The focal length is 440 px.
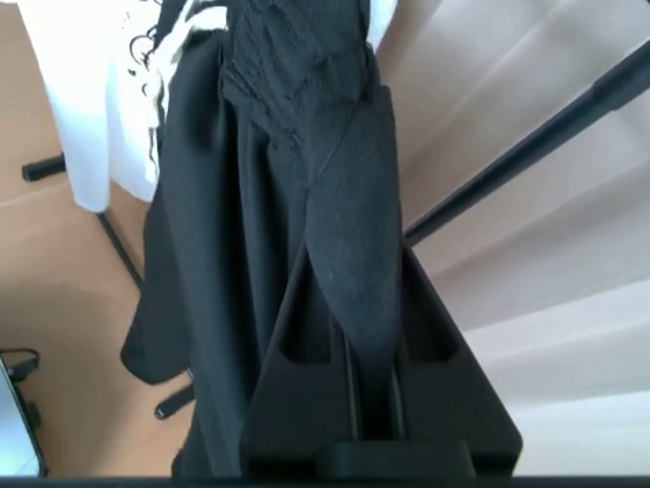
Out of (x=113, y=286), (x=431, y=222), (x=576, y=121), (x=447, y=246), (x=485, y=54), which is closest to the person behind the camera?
(x=576, y=121)

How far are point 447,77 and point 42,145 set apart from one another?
1.10 metres

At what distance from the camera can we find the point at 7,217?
1067mm

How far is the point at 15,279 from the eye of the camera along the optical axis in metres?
1.02

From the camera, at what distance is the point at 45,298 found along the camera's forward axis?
1.03 m

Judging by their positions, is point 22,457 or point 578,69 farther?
point 22,457

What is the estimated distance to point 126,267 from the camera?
1.14 metres

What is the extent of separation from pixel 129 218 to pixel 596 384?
3.718 ft

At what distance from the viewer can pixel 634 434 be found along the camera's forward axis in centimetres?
69.2

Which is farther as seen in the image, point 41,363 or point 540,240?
point 41,363

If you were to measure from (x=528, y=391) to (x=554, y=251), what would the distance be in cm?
33.7

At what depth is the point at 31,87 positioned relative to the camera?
3.993 ft

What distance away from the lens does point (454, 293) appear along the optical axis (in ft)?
2.87

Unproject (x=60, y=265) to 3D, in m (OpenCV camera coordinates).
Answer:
(-0.670, 0.053, 1.075)

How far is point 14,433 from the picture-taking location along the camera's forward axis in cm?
74.2

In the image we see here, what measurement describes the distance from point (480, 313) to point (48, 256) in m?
1.03

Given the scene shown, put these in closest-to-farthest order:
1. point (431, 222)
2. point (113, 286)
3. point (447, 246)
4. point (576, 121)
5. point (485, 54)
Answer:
point (576, 121), point (431, 222), point (485, 54), point (447, 246), point (113, 286)

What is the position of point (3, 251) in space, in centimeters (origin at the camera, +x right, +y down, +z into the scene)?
(-78.8, 1.8, 103.4)

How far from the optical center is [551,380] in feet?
2.59

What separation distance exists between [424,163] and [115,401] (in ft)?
2.91

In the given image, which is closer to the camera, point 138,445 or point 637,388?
point 637,388

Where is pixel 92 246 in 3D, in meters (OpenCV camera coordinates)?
(-0.613, 0.006, 1.125)

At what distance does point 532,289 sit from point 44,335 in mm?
1058
